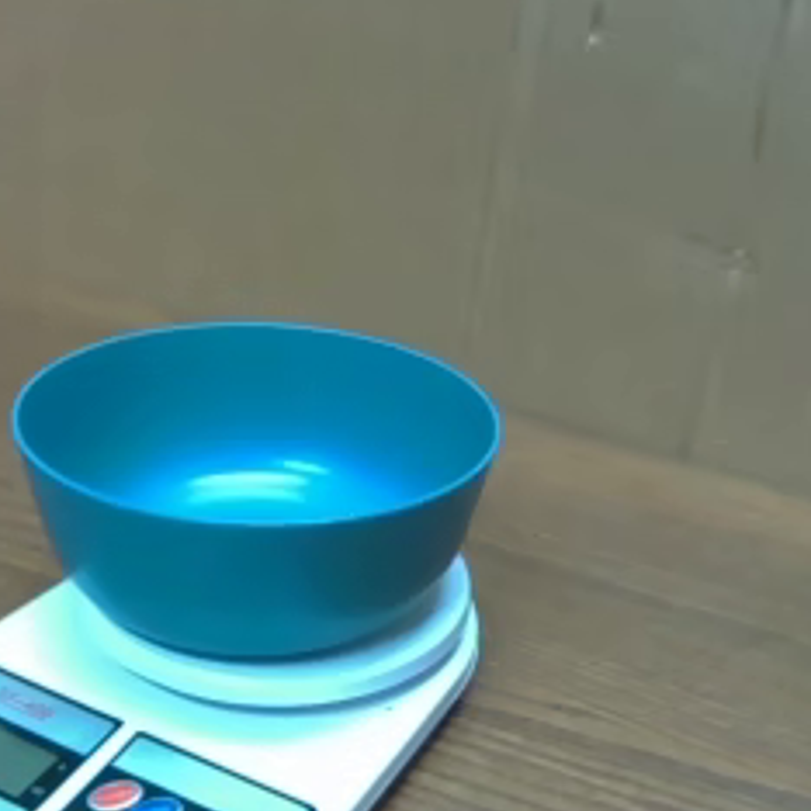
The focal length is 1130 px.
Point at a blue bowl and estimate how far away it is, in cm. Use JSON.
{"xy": [261, 455], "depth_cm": 47.2}
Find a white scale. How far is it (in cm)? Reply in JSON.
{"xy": [140, 785], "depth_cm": 33.7}
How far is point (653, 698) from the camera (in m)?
0.437
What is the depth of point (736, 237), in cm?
59.7
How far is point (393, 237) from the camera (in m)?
0.692
